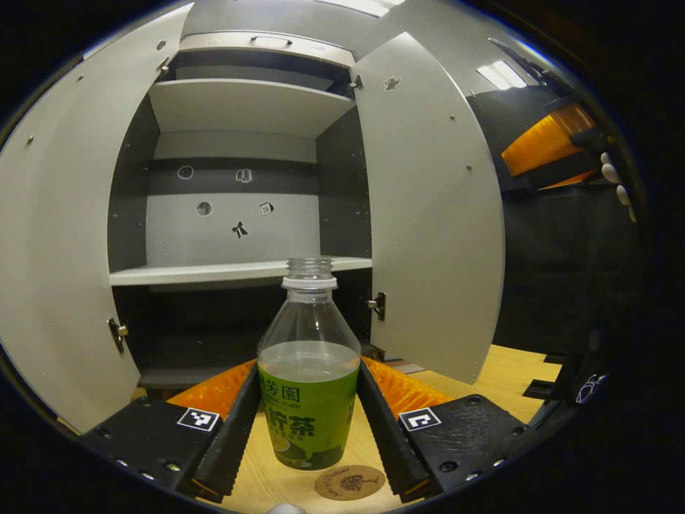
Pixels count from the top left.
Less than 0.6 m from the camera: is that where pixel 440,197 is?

yes

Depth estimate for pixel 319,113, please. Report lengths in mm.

Maybe 475 mm.

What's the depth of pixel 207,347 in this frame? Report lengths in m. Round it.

Around 0.38 m.

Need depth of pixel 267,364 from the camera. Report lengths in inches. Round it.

Pixel 267,364 sits about 4 in away.

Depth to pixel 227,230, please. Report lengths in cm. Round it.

Its depth is about 52 cm.

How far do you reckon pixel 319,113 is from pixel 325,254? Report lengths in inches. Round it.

~17 in

